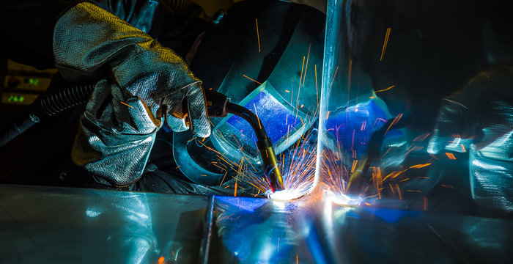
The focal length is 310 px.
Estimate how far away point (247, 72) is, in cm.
47.4
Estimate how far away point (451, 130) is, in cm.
28.9
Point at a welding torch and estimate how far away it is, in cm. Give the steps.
Pixel: (262, 138)
Edges: (212, 90), (283, 188)
Span in the image = √((283 - 212)² + (188 - 90)²) = 121 px
Physical span ≈ 16.7 cm
Distance from the camera = focal length × physical span / span in the image = 310 × 16.7 / 121 = 42.8 cm
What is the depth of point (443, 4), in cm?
27.1
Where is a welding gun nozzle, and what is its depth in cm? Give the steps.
Pixel: (270, 164)
Edges: (263, 139), (278, 190)
Span in the image = √((278 - 263)² + (190 - 139)²) = 53 px
Physical span ≈ 7.1 cm
Distance from the camera = focal length × physical span / span in the image = 310 × 7.1 / 53 = 41.5 cm
